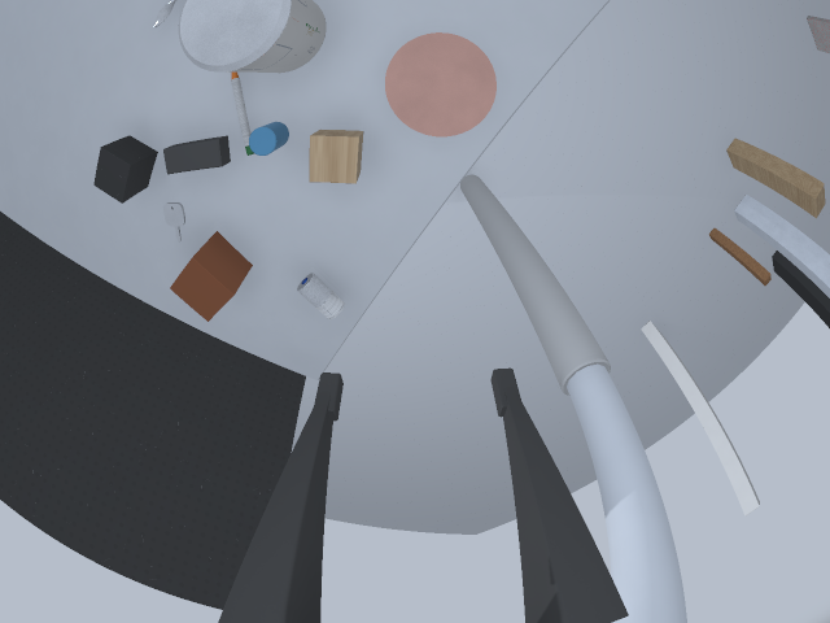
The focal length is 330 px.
**Question:** How far ahead of your fingertips is the can at <250, 34>, counting only the way the gripper faces?
**Answer:** 10.5 cm

**Question:** What's the left-right separation from the fingertips to the can at <250, 34>?
**Answer:** Left: 8.9 cm

**Question:** How far does the cube at <212, 277> sit to either side of the jaws?
**Answer:** Left: 19.3 cm

**Question:** Euclidean distance, fingertips → the key?
**Answer:** 32.9 cm

**Question:** Tell me the sideways distance I'd have to cover to line up with the block at <197, 155>.
**Answer:** Left: 19.6 cm

**Question:** What's the fingertip-to-target distance if the target is the block at <336, 156>?
**Answer:** 19.1 cm

